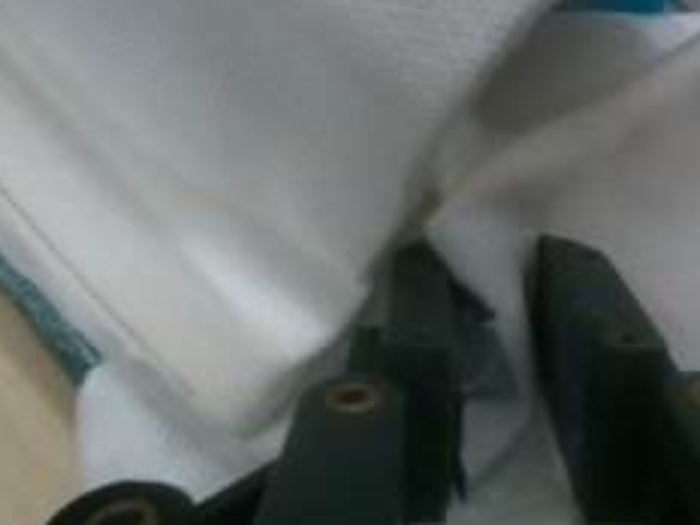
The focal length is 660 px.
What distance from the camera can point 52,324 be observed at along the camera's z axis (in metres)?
0.105

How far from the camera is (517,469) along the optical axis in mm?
92

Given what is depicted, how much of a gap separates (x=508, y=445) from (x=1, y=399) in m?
0.088

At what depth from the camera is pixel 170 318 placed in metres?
0.106

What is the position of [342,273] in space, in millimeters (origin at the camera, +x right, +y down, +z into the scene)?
(-1, 2, 97)

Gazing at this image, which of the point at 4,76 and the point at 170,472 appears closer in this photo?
the point at 170,472

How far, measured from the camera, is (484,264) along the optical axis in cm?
9.4

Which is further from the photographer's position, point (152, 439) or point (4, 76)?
point (4, 76)

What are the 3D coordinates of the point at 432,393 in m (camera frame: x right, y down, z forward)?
(0.009, 0.015, 0.074)

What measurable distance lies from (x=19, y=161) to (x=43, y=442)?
0.155ft

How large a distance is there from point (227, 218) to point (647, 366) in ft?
0.219

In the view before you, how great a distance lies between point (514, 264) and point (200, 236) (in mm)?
50

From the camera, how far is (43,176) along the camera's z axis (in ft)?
0.388

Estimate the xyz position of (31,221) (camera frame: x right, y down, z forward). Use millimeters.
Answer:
(-51, -7, 114)

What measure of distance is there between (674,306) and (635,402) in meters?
0.045

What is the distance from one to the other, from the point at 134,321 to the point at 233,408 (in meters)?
0.022

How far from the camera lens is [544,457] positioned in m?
0.091

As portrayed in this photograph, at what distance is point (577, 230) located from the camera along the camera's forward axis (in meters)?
0.105

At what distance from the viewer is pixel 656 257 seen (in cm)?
10.9

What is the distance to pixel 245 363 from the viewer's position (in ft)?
0.326
